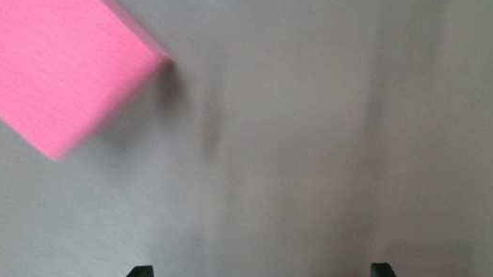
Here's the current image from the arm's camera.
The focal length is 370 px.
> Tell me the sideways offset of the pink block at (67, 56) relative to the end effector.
Something like 73 mm to the left.
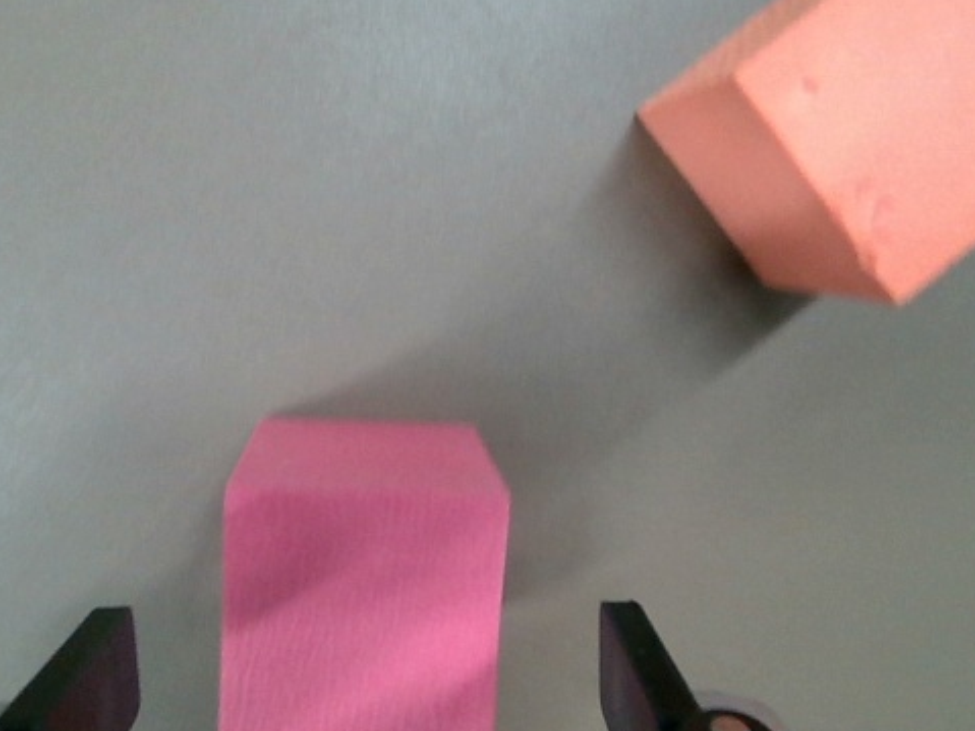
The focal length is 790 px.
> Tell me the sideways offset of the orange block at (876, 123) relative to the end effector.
Something like 105 mm to the right.
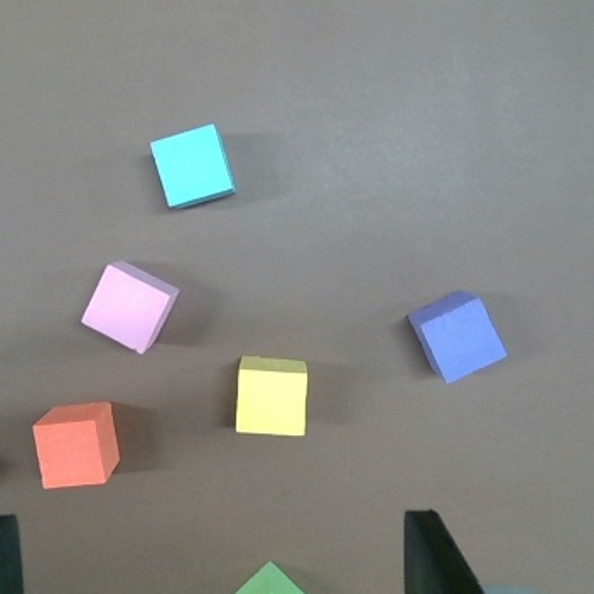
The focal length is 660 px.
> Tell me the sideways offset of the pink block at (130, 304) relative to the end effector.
Something like 98 mm to the left.
